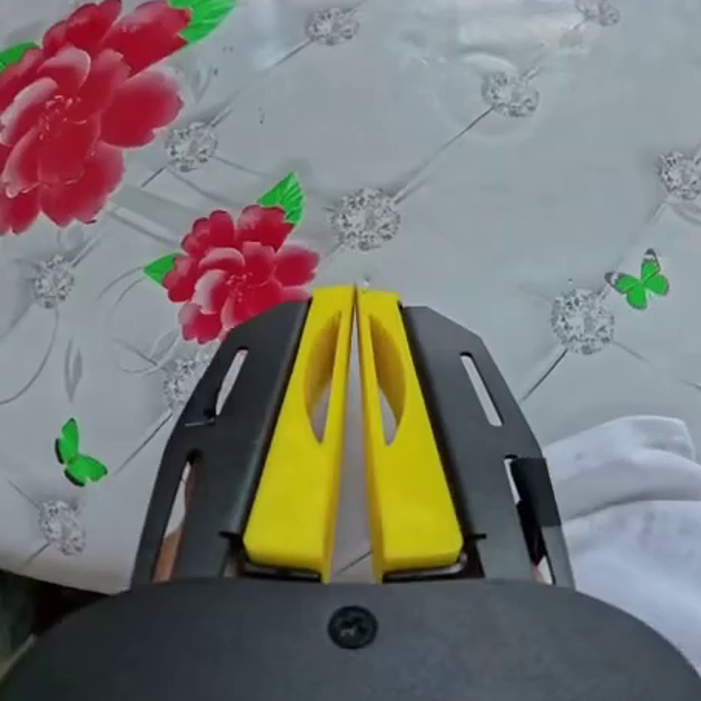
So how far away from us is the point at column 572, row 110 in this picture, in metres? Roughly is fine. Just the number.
0.20

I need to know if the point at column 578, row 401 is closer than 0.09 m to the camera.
no

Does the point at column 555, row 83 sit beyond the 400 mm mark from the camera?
no

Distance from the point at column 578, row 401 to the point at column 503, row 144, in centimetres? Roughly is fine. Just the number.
13

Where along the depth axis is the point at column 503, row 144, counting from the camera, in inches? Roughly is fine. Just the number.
8

